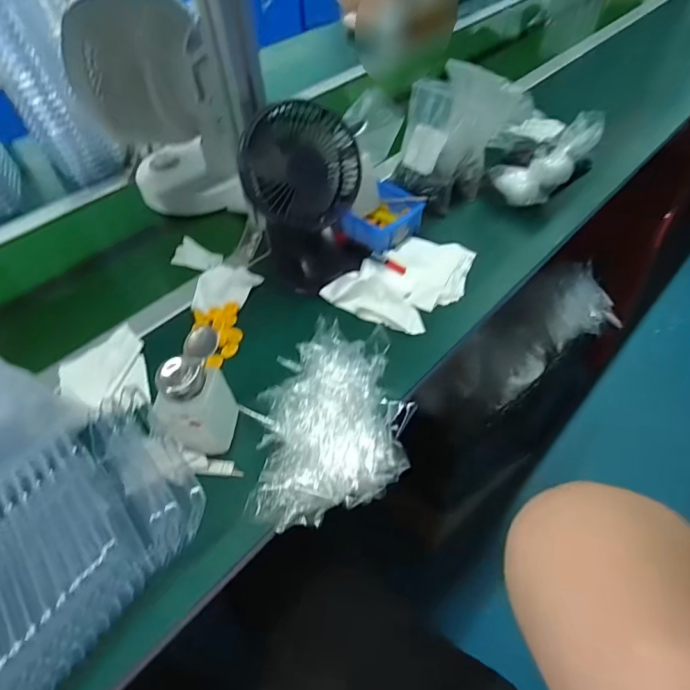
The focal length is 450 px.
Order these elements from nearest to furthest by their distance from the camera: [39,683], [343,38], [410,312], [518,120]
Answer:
[39,683] → [410,312] → [518,120] → [343,38]

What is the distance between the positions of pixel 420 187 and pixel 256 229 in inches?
10.19

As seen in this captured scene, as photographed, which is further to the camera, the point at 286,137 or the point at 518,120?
the point at 518,120

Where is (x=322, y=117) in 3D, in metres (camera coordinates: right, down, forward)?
(-0.026, -0.263, 0.520)

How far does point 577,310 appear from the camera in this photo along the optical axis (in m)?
0.756

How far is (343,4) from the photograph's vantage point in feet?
4.561

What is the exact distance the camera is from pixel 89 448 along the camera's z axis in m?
0.422

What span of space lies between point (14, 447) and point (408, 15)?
5.014 ft

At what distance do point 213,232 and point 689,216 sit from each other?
1.937m

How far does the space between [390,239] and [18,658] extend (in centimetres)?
55.4

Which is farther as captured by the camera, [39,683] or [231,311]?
[231,311]

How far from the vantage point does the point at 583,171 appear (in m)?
0.767

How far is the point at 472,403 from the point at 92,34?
739 mm

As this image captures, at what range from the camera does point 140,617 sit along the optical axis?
36.9 cm

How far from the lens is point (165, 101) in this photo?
2.095 feet

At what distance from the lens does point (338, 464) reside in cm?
39.0

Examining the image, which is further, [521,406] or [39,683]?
[521,406]

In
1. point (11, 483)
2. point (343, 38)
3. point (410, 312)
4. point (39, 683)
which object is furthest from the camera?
point (343, 38)

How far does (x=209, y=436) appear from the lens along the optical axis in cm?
43.6

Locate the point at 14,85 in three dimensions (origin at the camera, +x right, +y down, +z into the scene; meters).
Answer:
(-0.516, -0.405, 0.702)

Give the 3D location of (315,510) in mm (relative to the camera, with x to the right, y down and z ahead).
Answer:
(-26, 147, 399)

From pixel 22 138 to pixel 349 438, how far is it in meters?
1.091

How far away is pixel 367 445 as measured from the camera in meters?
0.400
